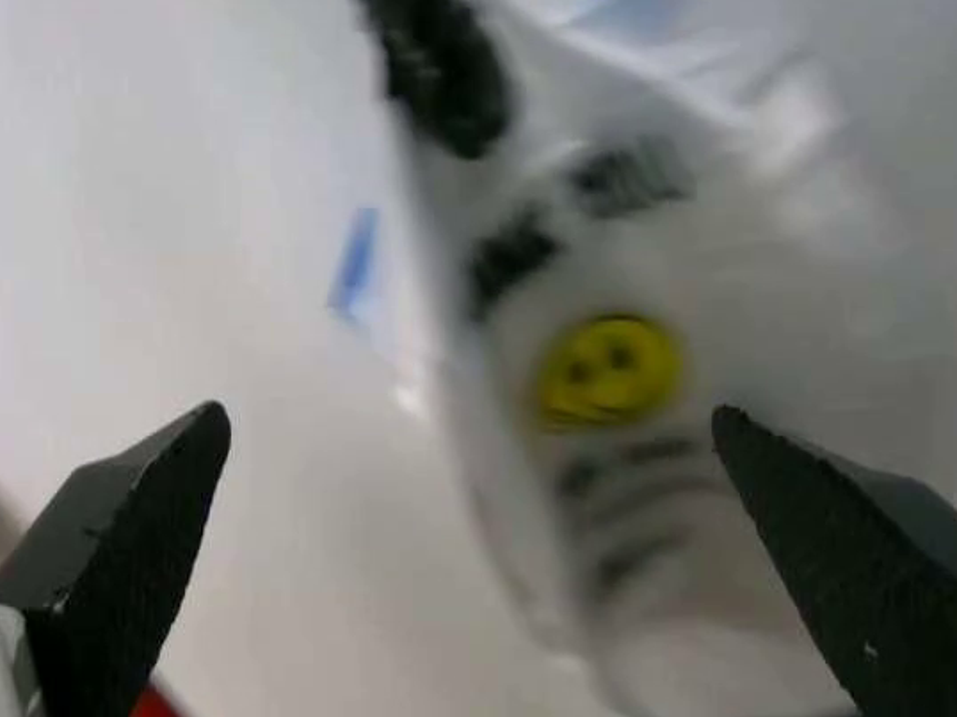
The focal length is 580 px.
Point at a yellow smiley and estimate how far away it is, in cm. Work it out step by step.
Position in the image: (612, 372)
Endpoints: (540, 379), (679, 363)
Size in the image = √((679 - 540)² + (379 - 363)²) = 140 px
True size ≈ 9.1 cm
Depth = focal length × true size / size in the image = 580 × 9.1 / 140 = 37.7 cm
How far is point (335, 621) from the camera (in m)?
0.654
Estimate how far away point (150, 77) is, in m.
0.464
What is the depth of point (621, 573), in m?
0.455
